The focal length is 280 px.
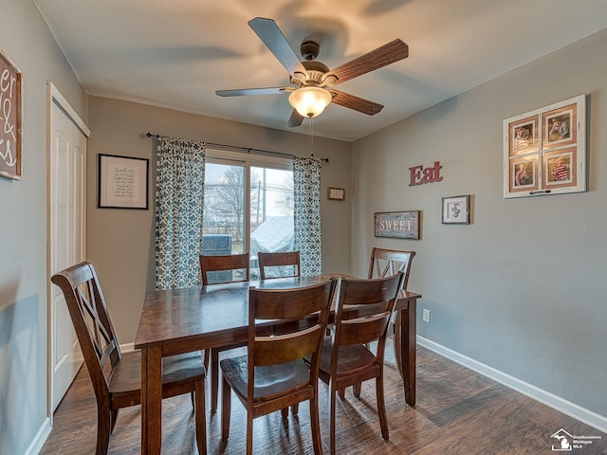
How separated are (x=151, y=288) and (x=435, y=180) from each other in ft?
10.3

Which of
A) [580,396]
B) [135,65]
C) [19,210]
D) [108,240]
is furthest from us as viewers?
[108,240]

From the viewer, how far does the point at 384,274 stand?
2479 mm

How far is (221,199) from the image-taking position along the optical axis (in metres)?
3.28

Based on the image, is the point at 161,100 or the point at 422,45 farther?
the point at 161,100

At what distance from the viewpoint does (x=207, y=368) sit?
2230 mm

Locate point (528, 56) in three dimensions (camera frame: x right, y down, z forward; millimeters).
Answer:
(1659, -1261, 2074)

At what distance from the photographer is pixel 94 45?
1.98 meters

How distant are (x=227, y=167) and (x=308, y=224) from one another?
4.01 feet

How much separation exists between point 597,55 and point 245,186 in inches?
122

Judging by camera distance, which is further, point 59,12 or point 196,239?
point 196,239

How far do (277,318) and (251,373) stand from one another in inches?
11.6

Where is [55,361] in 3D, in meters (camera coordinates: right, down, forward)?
(-1.71, 0.93, 1.95)

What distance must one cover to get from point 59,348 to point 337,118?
10.8 ft

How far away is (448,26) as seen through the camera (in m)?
1.76

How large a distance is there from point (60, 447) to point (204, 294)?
1.12 metres

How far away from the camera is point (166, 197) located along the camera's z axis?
9.37ft

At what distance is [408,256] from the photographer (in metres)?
2.25

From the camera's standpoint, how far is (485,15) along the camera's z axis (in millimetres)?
1670

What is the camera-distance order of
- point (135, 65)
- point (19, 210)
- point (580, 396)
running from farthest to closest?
point (135, 65), point (580, 396), point (19, 210)

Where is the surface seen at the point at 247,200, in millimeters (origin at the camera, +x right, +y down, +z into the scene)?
(-680, -326, 3393)

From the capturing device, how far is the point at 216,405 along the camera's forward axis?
1.93m

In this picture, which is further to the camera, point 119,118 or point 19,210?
point 119,118
